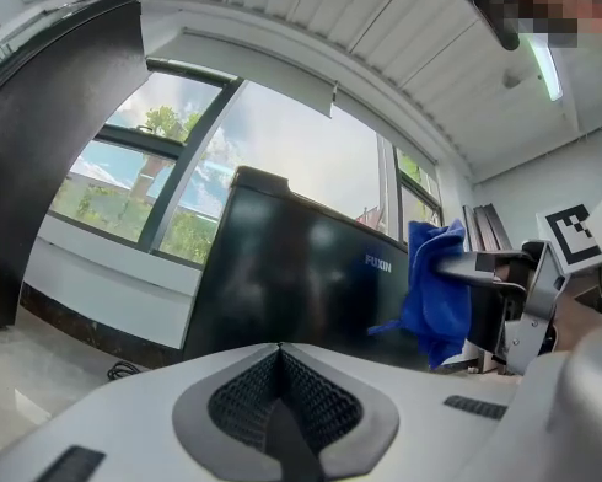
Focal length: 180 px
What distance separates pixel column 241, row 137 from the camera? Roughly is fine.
about 1.17 meters
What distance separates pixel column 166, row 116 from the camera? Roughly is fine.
about 0.98 meters
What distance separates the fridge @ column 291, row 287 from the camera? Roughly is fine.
about 0.19 meters
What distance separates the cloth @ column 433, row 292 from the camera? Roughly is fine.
about 0.19 meters
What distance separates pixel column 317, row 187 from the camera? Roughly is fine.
about 1.37 meters
